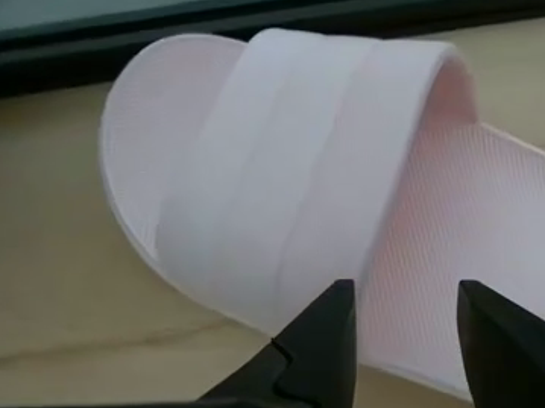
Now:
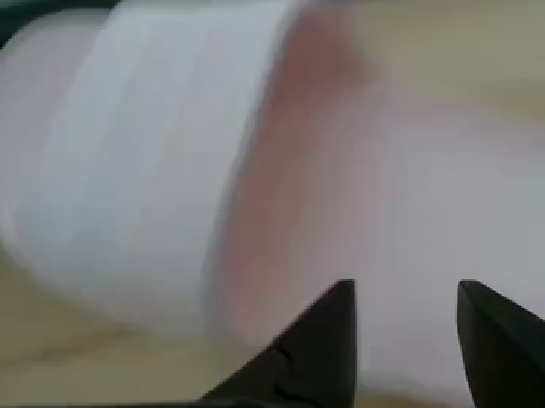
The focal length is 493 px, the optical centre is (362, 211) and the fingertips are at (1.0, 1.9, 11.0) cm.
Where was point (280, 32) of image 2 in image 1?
[432, 80]
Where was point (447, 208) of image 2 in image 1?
[534, 247]
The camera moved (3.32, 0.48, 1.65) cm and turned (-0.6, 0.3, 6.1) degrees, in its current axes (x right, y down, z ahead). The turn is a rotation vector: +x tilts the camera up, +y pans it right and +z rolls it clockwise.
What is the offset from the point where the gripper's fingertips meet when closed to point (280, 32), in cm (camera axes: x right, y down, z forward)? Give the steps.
Same point in image 1: (432, 80)
Lens distortion: small
With the camera's turn undone = (432, 80) rotated by (0.6, -0.3, -6.1) degrees = (415, 68)
Shift in x = 415 - 280 = 135 px
Pixels from centre = 415 - 362 = 53 px
Depth = (focal length * move right - pixels from centre * move ahead) / shift = (493 * 3.32 - 53 * 1.65) / 135 = (1636.76 - 87.45) / 135 = 1549.31 / 135 = 11.5 cm
Right of the camera = (x - centre x) * depth / focal length = (280 - 362) * 11.5 / 493 = -1.9 cm
Down from the camera = (y - centre y) * depth / focal length = (32 - 211) * 11.5 / 493 = -4.2 cm
Offset = (right, down, depth) - fingertips = (-1.9, -4.2, 11.5) - (1.0, 1.9, 11.0) = (-2.9, -6.1, 0.5) cm
If I closed now, would that point be between the fingertips? no
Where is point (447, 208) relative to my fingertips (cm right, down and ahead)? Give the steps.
Same point in image 1: (534, 247)
Lens distortion: small
With the camera's turn undone = (534, 247) rotated by (0.6, -0.3, -6.1) degrees = (534, 223)
Shift in x = 534 - 447 = 87 px
Pixels from centre = 534 - 362 = 172 px
Depth = (focal length * move right - pixels from centre * move ahead) / shift = (493 * 3.32 - 172 * 1.65) / 87 = (1636.76 - 283.8) / 87 = 1352.96 / 87 = 15.6 cm
Right of the camera = (x - centre x) * depth / focal length = (447 - 362) * 15.6 / 493 = 2.7 cm
Down from the camera = (y - centre y) * depth / focal length = (208 - 211) * 15.6 / 493 = -0.1 cm
Offset = (right, down, depth) - fingertips = (2.7, -0.1, 15.6) - (1.0, 1.9, 11.0) = (1.7, -2.0, 4.6) cm
If I closed now, would that point be between the fingertips? no
